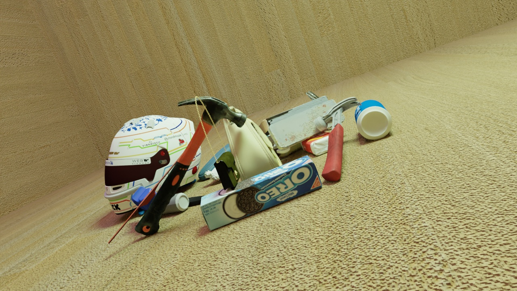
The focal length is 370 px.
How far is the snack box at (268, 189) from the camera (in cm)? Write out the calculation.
Opposite edges: (202, 215), (316, 170)
True size ≈ 23.1 cm
Size in pixels = √((316 − 202)² + (215 − 170)²) = 123 px
Depth = focal length × true size ÷ size in pixels = 370 × 23.1 ÷ 123 = 69.5 cm
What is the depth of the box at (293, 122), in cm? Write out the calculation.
Opposite edges: (263, 131), (335, 101)
True size ≈ 21.6 cm
Size in pixels = √((335 − 263)² + (131 − 101)²) = 78 px
Depth = focal length × true size ÷ size in pixels = 370 × 21.6 ÷ 78 = 102.5 cm
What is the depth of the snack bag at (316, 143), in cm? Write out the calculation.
Opposite edges: (301, 143), (328, 143)
True size ≈ 7.1 cm
Size in pixels = 328 − 301 = 27 px
Depth = focal length × true size ÷ size in pixels = 370 × 7.1 ÷ 27 = 97.3 cm
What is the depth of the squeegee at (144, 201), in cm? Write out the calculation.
Opposite edges: (173, 166), (108, 241)
True size ≈ 23.6 cm
Size in pixels = √((173 − 108)² + (241 − 166)²) = 99 px
Depth = focal length × true size ÷ size in pixels = 370 × 23.6 ÷ 99 = 88.2 cm
